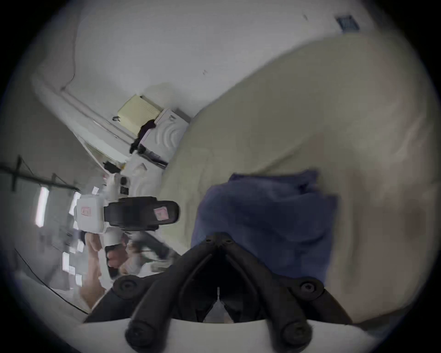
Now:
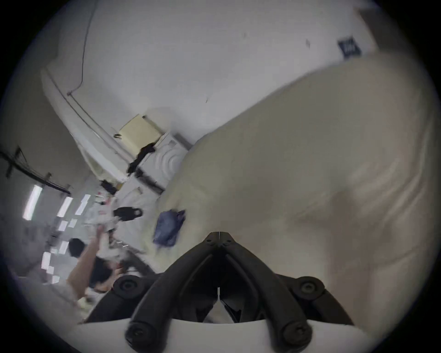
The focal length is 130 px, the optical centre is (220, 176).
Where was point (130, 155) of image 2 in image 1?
[130, 137]
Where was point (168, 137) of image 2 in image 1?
[168, 113]
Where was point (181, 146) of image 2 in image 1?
[181, 119]
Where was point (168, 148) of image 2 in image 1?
[168, 123]
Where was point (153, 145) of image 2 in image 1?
[153, 121]
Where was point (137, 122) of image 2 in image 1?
[134, 102]
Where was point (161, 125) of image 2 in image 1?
[159, 102]
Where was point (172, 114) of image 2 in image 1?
[169, 89]
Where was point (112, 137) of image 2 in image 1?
[111, 122]
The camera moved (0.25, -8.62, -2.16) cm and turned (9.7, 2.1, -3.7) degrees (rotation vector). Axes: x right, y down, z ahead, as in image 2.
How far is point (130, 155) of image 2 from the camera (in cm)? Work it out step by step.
Match in image 1: (130, 137)
Lens distortion: too large to triangulate
Depth by eye ≈ 177.4 cm
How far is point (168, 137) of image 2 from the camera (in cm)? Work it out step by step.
Match in image 1: (168, 113)
Lens distortion: too large to triangulate
Depth by eye ≈ 139.7 cm
